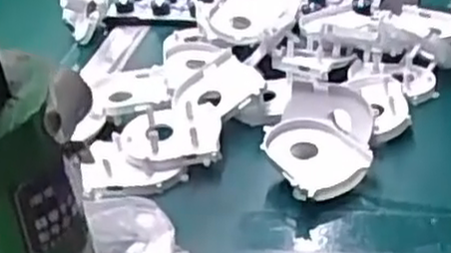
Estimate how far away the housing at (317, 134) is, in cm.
62.8
